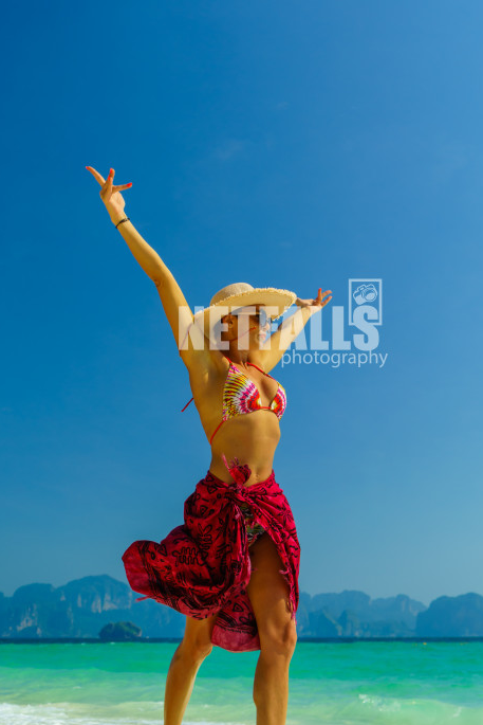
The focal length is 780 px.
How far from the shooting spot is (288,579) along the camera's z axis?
314 centimetres

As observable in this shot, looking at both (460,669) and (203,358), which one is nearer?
(203,358)

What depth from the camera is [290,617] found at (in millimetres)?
3105

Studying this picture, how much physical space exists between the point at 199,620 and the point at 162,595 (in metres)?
0.23

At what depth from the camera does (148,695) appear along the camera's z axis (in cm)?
1196

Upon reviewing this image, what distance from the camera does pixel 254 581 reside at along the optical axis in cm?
314

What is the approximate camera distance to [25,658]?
93.8 feet

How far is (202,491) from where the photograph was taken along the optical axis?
3.26 m

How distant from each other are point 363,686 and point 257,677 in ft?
39.6

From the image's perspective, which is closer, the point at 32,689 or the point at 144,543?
the point at 144,543

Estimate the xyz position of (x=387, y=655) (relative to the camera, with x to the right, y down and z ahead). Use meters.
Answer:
(5.15, 10.29, 27.86)

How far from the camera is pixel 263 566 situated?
3.15 metres

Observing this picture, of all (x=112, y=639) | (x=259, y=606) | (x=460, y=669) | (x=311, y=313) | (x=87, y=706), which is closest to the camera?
(x=259, y=606)

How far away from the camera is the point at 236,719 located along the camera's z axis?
9274 millimetres

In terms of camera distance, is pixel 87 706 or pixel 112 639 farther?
pixel 112 639

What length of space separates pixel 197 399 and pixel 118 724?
249 inches

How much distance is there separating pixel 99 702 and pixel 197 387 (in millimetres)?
9620

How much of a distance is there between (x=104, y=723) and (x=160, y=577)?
251 inches

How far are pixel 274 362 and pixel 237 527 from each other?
85 cm

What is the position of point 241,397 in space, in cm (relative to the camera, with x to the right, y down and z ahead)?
(0, 15, 327)

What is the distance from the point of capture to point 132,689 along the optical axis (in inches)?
519

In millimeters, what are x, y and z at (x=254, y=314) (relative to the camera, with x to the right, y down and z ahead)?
(59, -208, 3498)

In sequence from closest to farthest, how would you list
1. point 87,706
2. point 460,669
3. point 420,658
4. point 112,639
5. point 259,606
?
point 259,606
point 87,706
point 460,669
point 420,658
point 112,639
